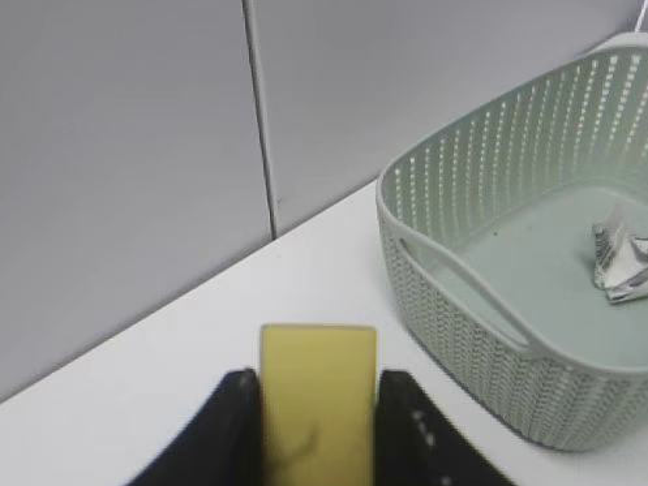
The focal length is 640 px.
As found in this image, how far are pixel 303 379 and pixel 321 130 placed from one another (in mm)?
278

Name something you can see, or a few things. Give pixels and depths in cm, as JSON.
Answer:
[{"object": "flat yellow rectangular eraser", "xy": [318, 418], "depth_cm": 11.3}]

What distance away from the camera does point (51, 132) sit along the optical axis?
26.4 centimetres

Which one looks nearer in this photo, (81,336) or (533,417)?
(533,417)

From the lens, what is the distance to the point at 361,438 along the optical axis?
113 millimetres

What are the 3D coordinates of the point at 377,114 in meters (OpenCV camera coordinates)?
(0.033, -0.081, 0.404)

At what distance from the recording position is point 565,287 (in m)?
0.363

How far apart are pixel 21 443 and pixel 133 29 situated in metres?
0.204

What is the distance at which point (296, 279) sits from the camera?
378 millimetres

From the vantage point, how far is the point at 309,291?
371 millimetres

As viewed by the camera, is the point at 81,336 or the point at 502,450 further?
the point at 81,336

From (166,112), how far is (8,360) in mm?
146

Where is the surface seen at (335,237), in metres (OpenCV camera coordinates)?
(0.007, -0.003, 0.400)

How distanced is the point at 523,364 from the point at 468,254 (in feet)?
0.470

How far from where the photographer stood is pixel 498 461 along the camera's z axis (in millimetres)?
296

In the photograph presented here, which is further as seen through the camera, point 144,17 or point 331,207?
point 331,207

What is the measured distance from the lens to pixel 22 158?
26.2cm

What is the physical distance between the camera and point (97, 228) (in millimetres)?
307
